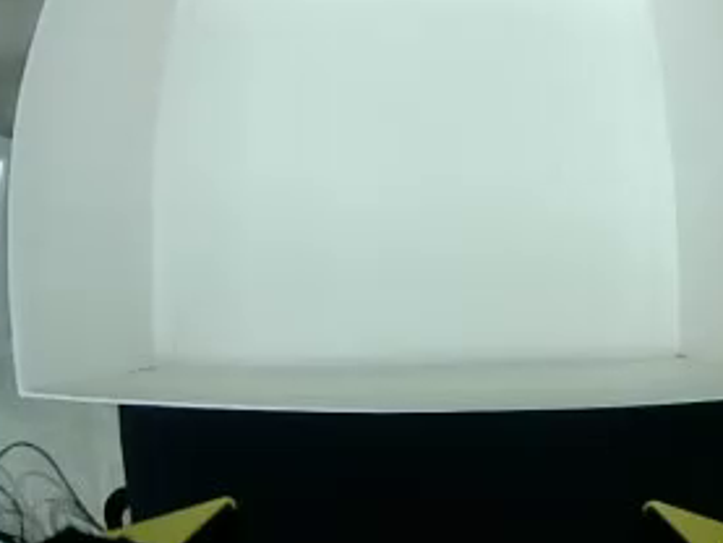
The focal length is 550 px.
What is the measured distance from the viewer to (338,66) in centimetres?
36.4

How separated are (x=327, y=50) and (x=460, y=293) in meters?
0.192

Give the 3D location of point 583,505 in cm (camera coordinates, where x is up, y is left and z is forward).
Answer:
(-15.7, -14.7, 32.5)

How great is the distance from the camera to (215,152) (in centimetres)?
37.3

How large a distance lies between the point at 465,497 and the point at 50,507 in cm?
135.9

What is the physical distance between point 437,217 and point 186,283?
176mm

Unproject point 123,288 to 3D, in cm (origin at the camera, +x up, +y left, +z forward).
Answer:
(-0.8, 15.8, 34.1)

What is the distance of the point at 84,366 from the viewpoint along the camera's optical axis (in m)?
0.289

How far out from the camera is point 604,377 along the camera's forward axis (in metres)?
0.262

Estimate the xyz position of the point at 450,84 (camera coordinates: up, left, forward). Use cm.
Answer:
(12.6, -5.7, 35.2)

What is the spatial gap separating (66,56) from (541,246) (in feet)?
1.046

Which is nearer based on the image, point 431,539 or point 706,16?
point 706,16

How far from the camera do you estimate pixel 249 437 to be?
36.0cm

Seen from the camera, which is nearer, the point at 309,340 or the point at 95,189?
the point at 95,189

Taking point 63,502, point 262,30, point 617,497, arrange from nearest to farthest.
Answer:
point 617,497
point 262,30
point 63,502

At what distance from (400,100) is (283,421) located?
8.97 inches

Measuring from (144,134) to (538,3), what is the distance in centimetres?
29.5

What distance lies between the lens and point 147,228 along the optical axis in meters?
0.371

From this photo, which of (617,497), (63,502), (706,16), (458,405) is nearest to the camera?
(458,405)

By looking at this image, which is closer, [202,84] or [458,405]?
[458,405]

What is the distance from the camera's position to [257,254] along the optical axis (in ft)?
1.193

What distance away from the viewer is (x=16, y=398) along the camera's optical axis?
1249 mm

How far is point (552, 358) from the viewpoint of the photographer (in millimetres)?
333
